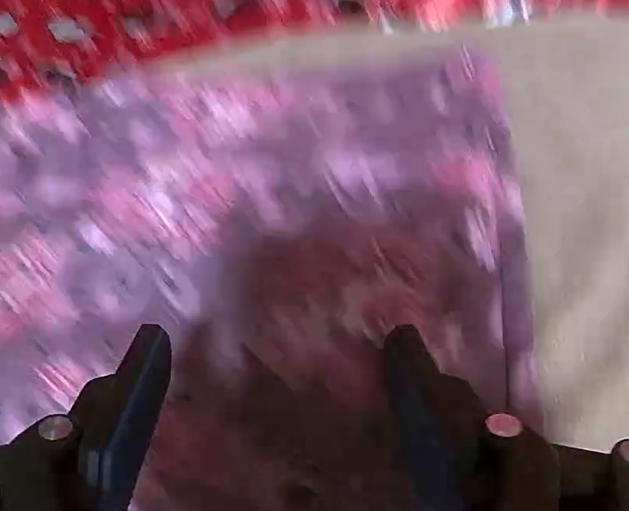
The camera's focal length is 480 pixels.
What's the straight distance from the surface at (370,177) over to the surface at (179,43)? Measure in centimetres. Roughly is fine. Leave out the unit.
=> 27
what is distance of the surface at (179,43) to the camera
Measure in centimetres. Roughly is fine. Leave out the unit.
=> 37
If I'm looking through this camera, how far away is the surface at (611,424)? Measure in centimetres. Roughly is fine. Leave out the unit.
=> 12
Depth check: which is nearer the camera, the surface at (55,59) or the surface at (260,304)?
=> surface at (260,304)
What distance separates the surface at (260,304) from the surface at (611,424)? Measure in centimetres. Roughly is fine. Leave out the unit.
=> 12
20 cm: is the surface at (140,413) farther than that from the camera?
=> No
